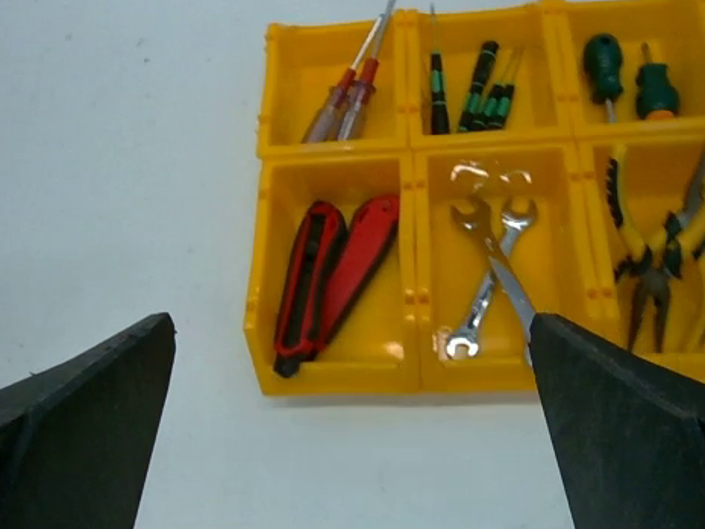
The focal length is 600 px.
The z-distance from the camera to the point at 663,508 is 87 mm.
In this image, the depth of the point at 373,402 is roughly 466 mm.
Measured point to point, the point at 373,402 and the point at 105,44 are 482 mm apart.
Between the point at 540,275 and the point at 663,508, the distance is 404 mm.
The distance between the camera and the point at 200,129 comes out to 578 mm.
